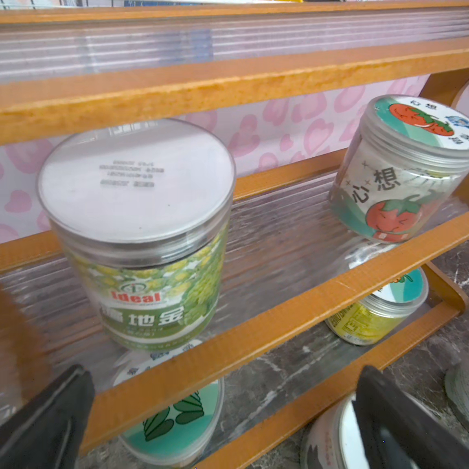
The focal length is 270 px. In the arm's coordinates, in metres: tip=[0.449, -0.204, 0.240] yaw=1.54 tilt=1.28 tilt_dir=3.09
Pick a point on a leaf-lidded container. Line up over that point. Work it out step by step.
Leaf-lidded container: at (177, 419)
Spot straight below the gripper: (214, 427)
Error right in the image ≈ -0.023 m
Error up in the image ≈ 0.015 m
Image right, in the arm's axes = (cos(yaw), sin(yaw)) = (cos(1.54), sin(1.54)) = (0.031, 1.000)
Image up, in the arm's axes = (-sin(yaw), cos(yaw)) = (-1.000, 0.031)
Move = error right · image right + error up · image up = -0.023 · (0.031, 1.000) + 0.015 · (-1.000, 0.031) = (-0.016, -0.023) m
New position = tip + move = (0.449, -0.204) + (-0.016, -0.023) = (0.433, -0.227) m
Distance to move = √((-0.016)² + (-0.023)²) = 0.028 m
Lined up before the move (within 0.02 m)? 0.028 ≥ 0.02, so no
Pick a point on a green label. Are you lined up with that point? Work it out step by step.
Green label: at (161, 305)
Spot straight below the gripper: (214, 427)
Error right in the image ≈ -0.027 m
Error up in the image ≈ 0.032 m
Image right, in the arm's axes = (cos(yaw), sin(yaw)) = (cos(1.54), sin(1.54)) = (0.031, 1.000)
Image up, in the arm's axes = (-sin(yaw), cos(yaw)) = (-1.000, 0.031)
Move = error right · image right + error up · image up = -0.027 · (0.031, 1.000) + 0.032 · (-1.000, 0.031) = (-0.033, -0.026) m
New position = tip + move = (0.449, -0.204) + (-0.033, -0.026) = (0.416, -0.230) m
Distance to move = √((-0.033)² + (-0.026)²) = 0.042 m
Lined up (within 0.02 m)? 0.042 ≥ 0.02, so no
